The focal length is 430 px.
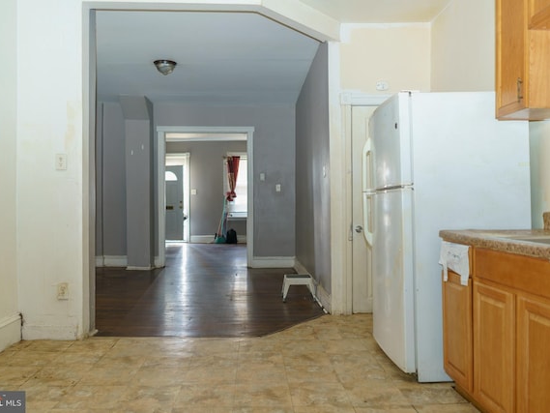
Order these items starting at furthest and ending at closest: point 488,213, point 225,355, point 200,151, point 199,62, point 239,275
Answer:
point 200,151 → point 239,275 → point 199,62 → point 225,355 → point 488,213

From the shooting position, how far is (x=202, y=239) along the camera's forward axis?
11211mm

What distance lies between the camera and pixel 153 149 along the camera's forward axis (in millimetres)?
6387

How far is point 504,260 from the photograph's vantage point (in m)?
1.68

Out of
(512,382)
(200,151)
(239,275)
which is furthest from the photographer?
(200,151)

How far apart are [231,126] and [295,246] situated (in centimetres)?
210

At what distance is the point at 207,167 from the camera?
36.9 feet

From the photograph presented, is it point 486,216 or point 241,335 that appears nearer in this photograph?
point 486,216

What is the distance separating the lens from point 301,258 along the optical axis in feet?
19.5

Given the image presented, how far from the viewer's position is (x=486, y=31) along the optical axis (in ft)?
8.72

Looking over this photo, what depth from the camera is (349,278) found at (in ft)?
11.9

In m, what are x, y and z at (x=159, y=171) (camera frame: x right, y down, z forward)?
(-1.76, -0.53, 6.45)

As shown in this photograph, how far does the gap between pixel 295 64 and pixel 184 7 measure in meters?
1.86

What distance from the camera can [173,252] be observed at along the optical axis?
8778 millimetres

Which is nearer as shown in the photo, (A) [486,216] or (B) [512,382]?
(B) [512,382]

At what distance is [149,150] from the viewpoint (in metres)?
6.22

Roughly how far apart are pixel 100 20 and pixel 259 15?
4.42ft

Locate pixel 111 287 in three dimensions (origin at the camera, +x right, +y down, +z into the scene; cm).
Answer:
(-189, 94, 490)

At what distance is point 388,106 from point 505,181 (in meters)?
0.72

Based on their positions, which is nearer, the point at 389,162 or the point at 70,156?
the point at 389,162

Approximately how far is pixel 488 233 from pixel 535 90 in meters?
0.68

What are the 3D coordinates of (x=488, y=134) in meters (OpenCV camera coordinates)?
(1.12, -0.37, 2.25)

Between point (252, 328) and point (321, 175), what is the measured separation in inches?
64.2
